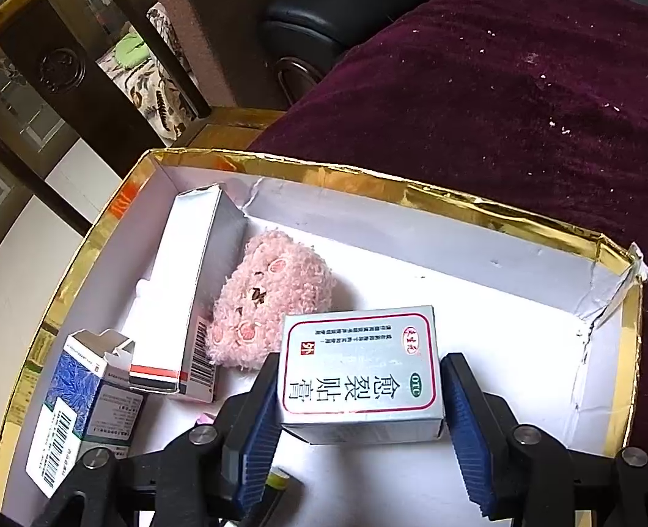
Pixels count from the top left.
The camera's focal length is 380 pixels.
**Where in the image do you see the pink plush, and how far from the camera (in m)?**
x=272, y=308, 0.129 m

**Give me the direct distance from the spot at pixel x=475, y=347 to the spot at pixel x=424, y=297. Report lengths in m.**
0.028 m

**Where in the image can you see the gold-rimmed white tray?**
x=614, y=357

**Give the pixel coordinates of a blue-white box.**
x=83, y=406

**Need to know the nearer one: the spot at pixel x=176, y=292 or the spot at pixel x=139, y=95.**
The spot at pixel x=176, y=292

